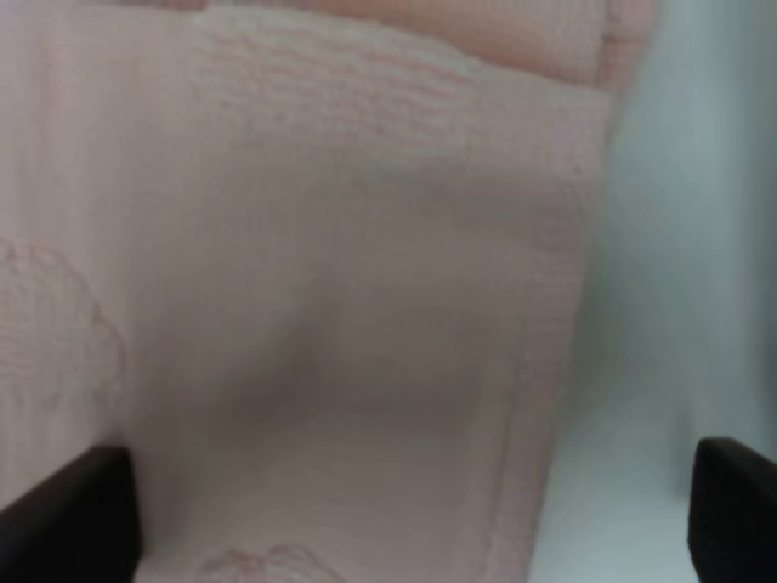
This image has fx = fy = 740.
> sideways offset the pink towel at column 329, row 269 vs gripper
Left: 1.2 cm.
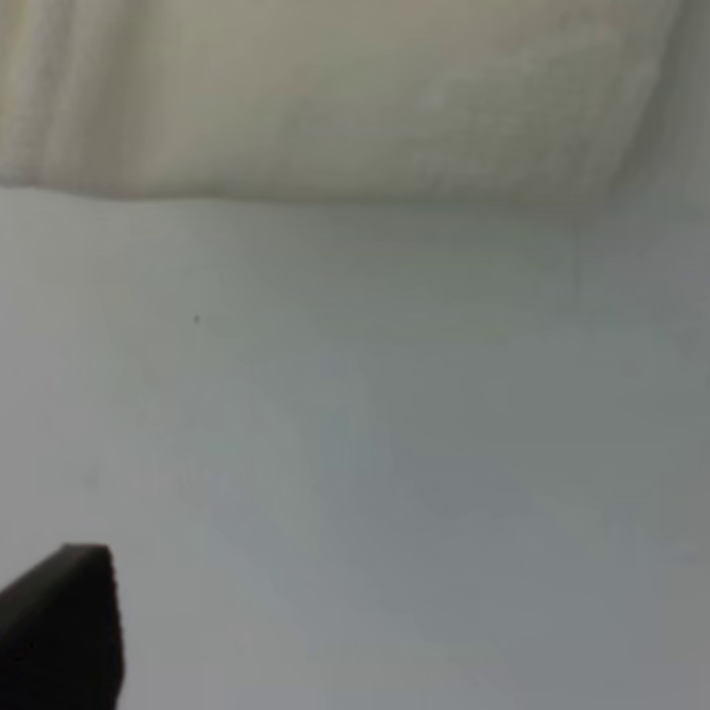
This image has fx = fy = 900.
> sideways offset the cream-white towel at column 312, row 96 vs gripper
Left: 1.6 cm.
